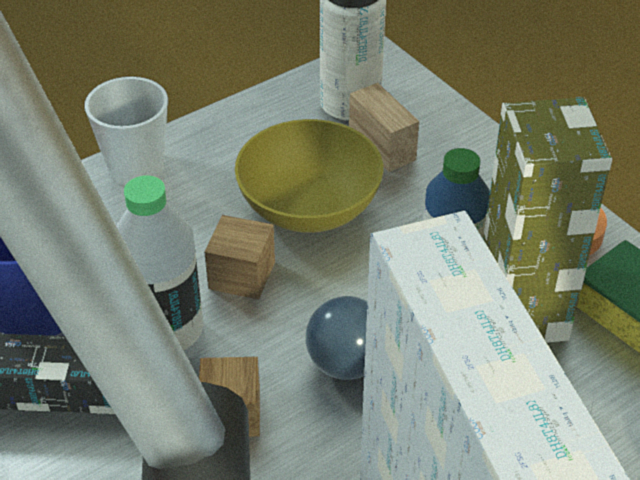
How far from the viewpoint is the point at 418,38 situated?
8.751 feet

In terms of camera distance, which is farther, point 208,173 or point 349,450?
point 208,173

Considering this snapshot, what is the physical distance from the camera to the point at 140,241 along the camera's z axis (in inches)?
33.42

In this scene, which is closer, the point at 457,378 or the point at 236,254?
the point at 457,378

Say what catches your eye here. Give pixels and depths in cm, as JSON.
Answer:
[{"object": "box", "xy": [546, 205], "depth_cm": 83.9}, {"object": "bowl", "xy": [309, 174], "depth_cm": 109.4}]

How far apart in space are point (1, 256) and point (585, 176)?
1.590 ft

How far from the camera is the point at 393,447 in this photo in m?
0.703

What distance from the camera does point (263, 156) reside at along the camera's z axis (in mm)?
1079

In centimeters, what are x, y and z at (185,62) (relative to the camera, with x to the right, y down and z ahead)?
(-30.5, -40.3, 260.3)

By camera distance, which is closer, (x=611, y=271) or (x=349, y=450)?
(x=349, y=450)

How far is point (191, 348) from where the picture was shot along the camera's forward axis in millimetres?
937

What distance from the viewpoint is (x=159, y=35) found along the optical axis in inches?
105.38

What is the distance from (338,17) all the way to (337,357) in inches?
13.75

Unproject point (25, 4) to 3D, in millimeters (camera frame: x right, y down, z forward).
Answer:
(-711, -568, 2767)

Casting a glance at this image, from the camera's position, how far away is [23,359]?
0.890 metres

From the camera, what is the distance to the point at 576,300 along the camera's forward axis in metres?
0.920

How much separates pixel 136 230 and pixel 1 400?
18.2 centimetres

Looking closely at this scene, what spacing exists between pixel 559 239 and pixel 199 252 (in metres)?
0.332
